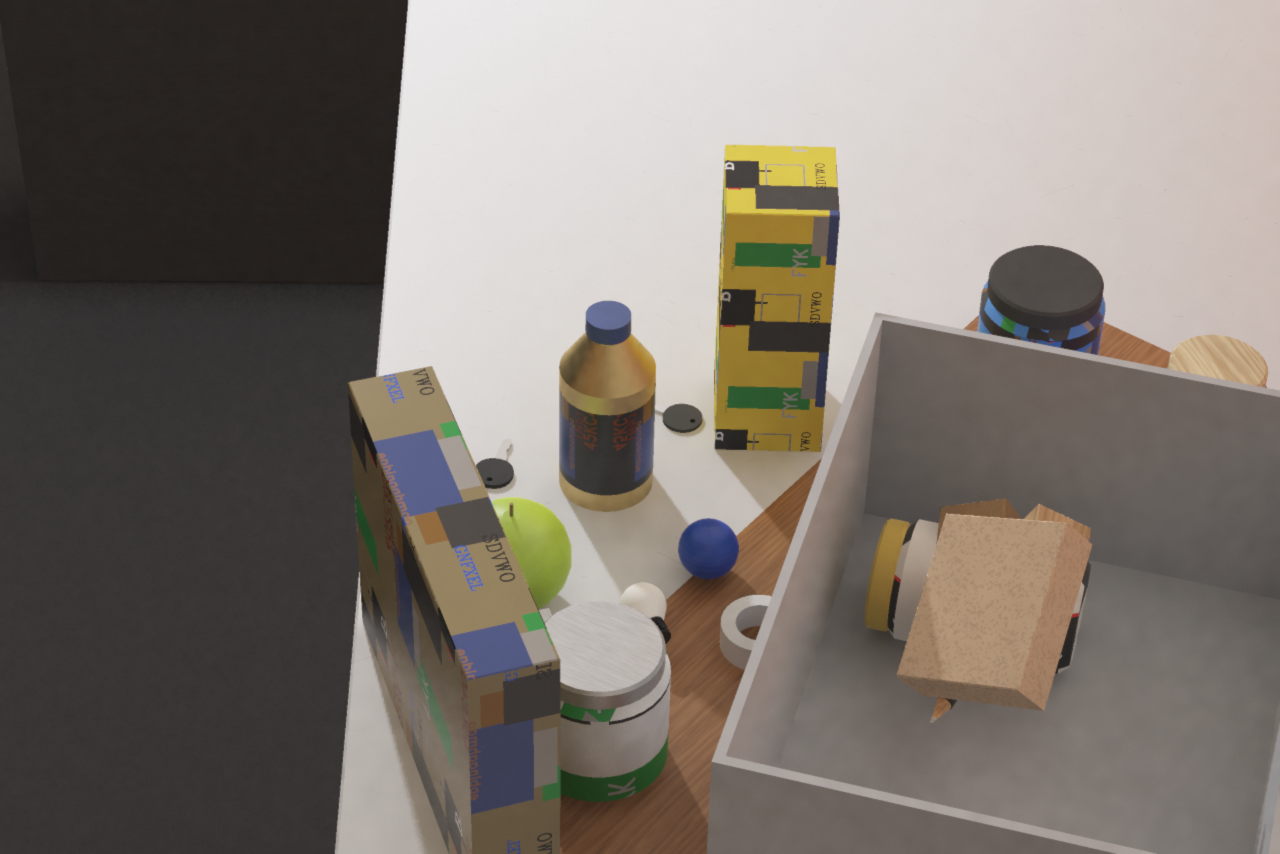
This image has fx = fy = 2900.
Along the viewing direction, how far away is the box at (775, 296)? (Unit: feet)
6.3 feet.

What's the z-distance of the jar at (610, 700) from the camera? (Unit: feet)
5.6 feet.

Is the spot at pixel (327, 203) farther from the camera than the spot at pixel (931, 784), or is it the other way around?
The spot at pixel (327, 203).

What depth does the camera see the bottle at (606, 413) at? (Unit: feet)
6.2 feet.

